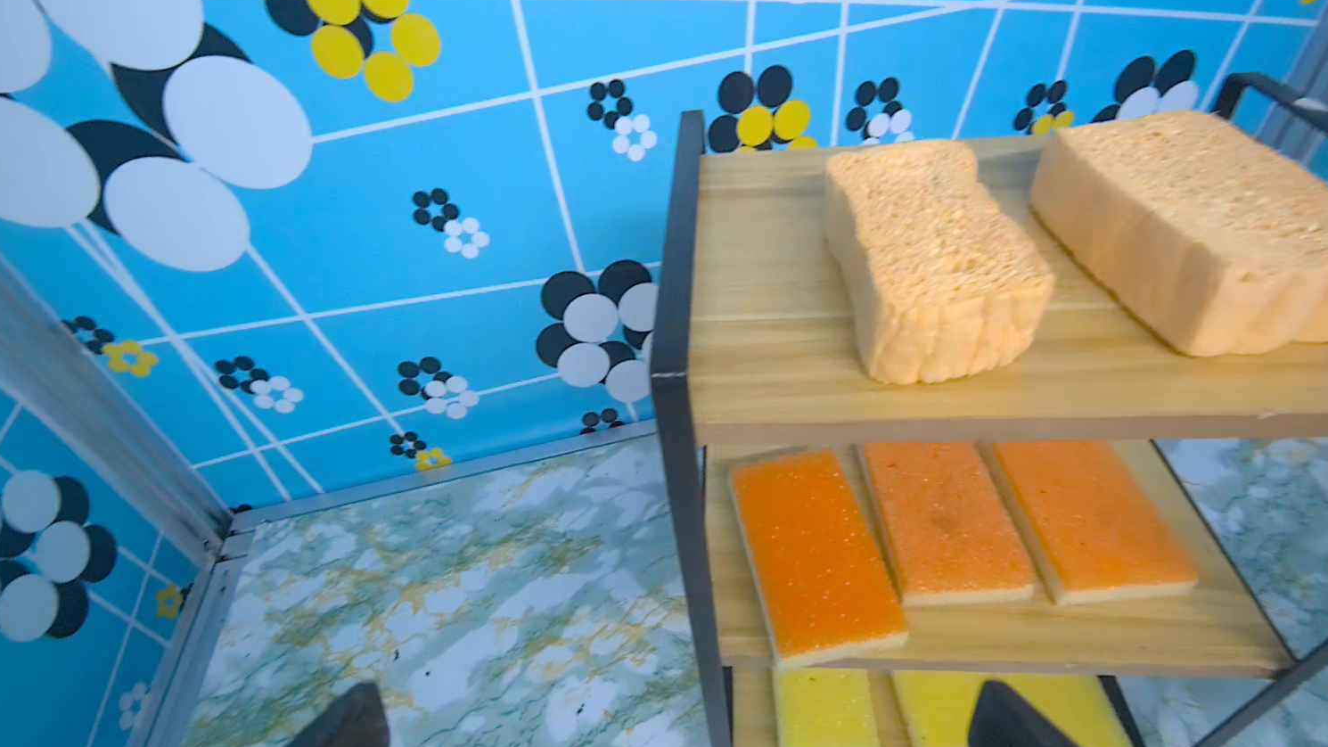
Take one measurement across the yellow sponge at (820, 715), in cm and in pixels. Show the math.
Physical span ~ 6.8 cm
Endpoints: (777, 716), (874, 714)
Apparent span = sqrt((874 - 777)**2 + (716 - 714)**2) = 97 px
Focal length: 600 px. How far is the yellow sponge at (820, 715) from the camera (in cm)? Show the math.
Distance from the camera = focal length * physical span / apparent span = 600 * 6.8 / 97 = 42.1 cm
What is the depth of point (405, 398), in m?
0.629
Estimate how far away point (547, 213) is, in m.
0.544
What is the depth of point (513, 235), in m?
0.549
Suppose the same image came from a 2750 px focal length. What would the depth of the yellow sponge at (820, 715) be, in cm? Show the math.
Distance from the camera = focal length * physical span / apparent span = 2750 * 6.8 / 97 = 192.8 cm
